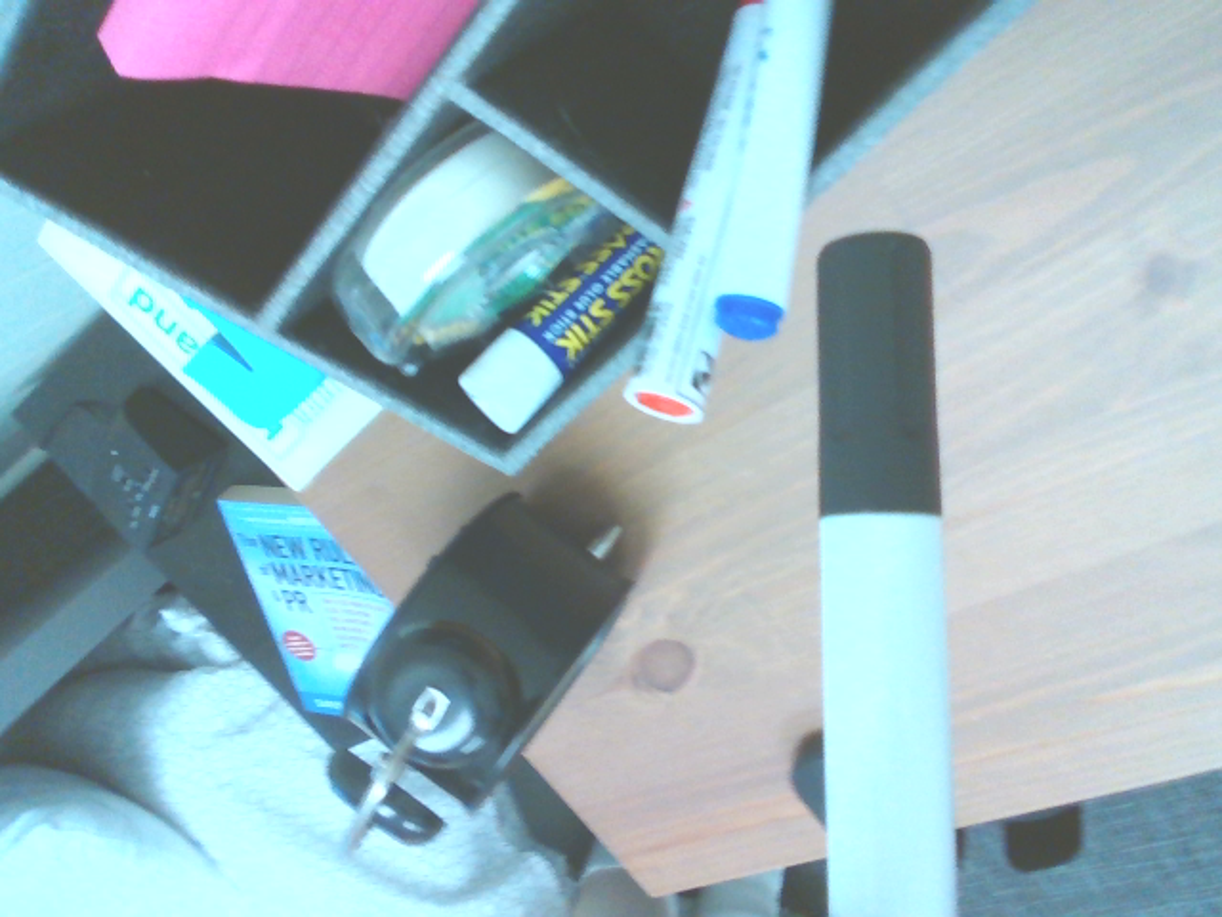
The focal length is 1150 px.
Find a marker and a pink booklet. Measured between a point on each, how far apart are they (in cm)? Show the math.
Marker: at (783, 109), depth: about 24.0 cm
Pink booklet: at (350, 46), depth: about 30.3 cm
Offset across the image: about 10.9 cm
Depth offset = 30.3 - 24.0 = 6.3 cm
Total distance = sqrt(offset across the image^2 + depth offset^2) = sqrt(10.9^2 + 6.3^2) = 12.6 cm
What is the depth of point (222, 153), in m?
0.311
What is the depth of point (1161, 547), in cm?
34.0
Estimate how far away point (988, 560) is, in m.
0.361
